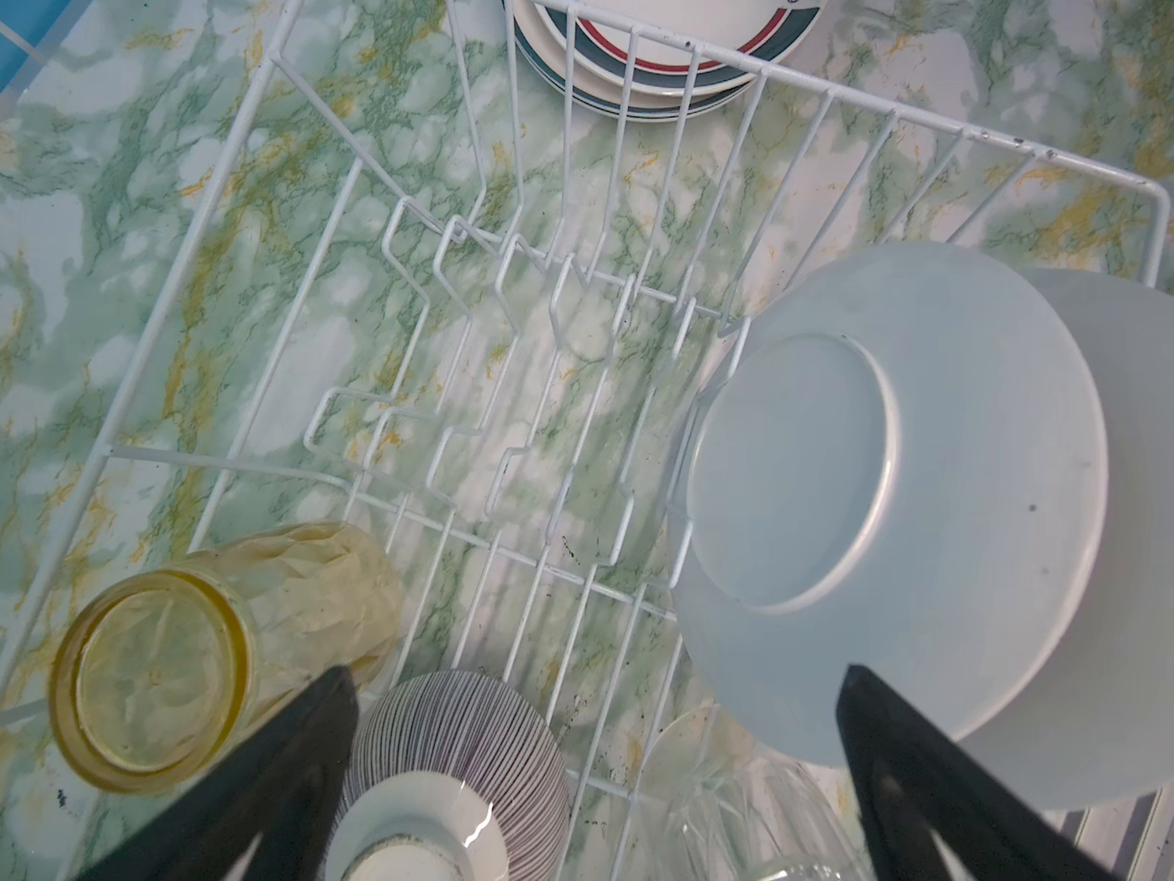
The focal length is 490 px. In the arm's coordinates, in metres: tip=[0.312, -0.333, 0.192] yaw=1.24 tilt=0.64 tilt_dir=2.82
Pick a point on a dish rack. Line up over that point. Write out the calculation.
Dish rack: at (678, 319)
Spot straight below the gripper: (591, 567)
Error right in the image ≈ 0.051 m
Error up in the image ≈ 0.131 m
Image right, in the arm's axes = (cos(yaw), sin(yaw)) = (cos(1.24), sin(1.24)) = (0.325, 0.946)
Image up, in the arm's axes = (-sin(yaw), cos(yaw)) = (-0.946, 0.325)
Move = error right × image right + error up × image up = 0.051 × (0.325, 0.946) + 0.131 × (-0.946, 0.325) = (-0.107, 0.091) m
Target = tip + move = (0.312, -0.333) + (-0.107, 0.091) = (0.205, -0.242) m
Distance to move = √((-0.107)² + 0.091²) = 0.140 m
Lined up before the move (within 0.02 m)? 0.140 ≥ 0.02, so no
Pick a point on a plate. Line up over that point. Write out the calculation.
Plate: at (894, 500)
Spot straight below the gripper: (591, 567)
Error right in the image ≈ 0.087 m
Error up in the image ≈ 0.033 m
Image right, in the arm's axes = (cos(yaw), sin(yaw)) = (cos(1.24), sin(1.24)) = (0.325, 0.946)
Image up, in the arm's axes = (-sin(yaw), cos(yaw)) = (-0.946, 0.325)
Move = error right × image right + error up × image up = 0.087 × (0.325, 0.946) + 0.033 × (-0.946, 0.325) = (-0.003, 0.093) m
Target = tip + move = (0.312, -0.333) + (-0.003, 0.093) = (0.309, -0.240) m
Distance to move = √((-0.003)² + 0.093²) = 0.093 m
Lined up before the move (within 0.02 m)? 0.093 ≥ 0.02, so no
